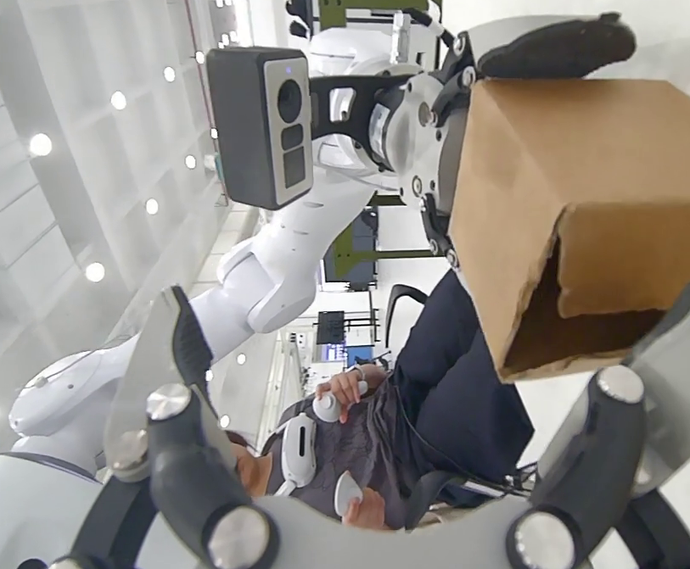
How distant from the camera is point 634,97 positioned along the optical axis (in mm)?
124

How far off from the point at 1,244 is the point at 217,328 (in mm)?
5006

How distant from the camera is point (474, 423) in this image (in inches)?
27.04

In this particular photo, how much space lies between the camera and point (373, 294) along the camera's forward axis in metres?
5.744

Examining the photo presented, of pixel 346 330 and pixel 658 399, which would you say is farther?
pixel 346 330

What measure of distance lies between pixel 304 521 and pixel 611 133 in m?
0.128

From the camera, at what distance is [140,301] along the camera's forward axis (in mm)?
6014

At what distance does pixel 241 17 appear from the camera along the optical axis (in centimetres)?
646.7

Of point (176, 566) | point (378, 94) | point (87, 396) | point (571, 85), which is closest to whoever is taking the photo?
point (571, 85)

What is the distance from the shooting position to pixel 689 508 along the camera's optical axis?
14.4 cm

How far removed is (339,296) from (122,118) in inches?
147.40

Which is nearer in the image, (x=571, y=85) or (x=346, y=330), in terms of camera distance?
(x=571, y=85)

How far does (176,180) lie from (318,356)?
145.01 inches

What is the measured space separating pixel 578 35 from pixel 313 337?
19.457 ft

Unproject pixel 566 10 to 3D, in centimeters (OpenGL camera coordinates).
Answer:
(12.3, 15.6, -19.9)

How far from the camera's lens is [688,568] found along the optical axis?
0.216ft

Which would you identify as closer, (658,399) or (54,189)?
(658,399)

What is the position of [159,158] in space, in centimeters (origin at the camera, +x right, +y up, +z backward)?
(-282.1, 192.7, -635.7)

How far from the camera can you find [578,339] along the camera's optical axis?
130mm

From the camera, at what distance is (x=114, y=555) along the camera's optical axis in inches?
2.96

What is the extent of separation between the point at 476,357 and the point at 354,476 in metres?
0.458

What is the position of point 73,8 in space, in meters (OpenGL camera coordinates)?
(-3.191, 3.219, -4.733)

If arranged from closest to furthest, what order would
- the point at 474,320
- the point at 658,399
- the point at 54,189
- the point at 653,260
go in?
1. the point at 658,399
2. the point at 653,260
3. the point at 474,320
4. the point at 54,189
